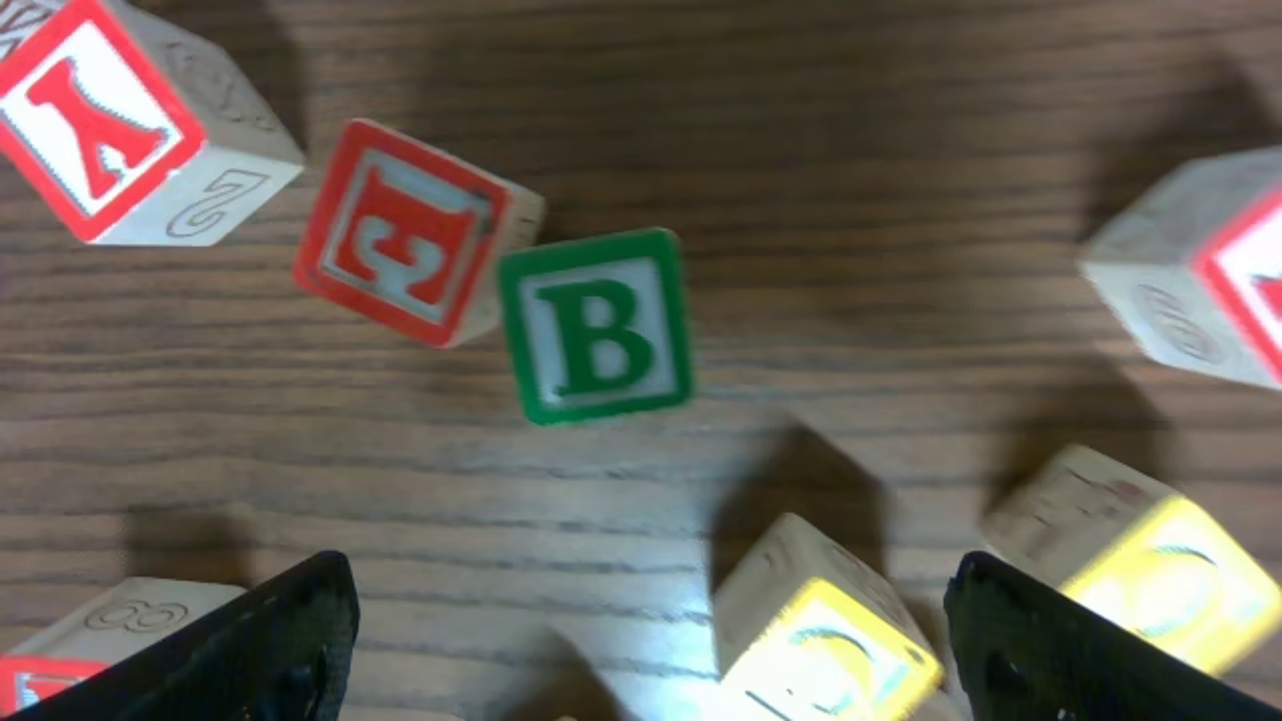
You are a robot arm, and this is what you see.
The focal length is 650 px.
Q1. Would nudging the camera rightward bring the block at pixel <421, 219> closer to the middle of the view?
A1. no

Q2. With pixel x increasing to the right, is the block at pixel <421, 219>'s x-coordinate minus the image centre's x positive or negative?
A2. negative

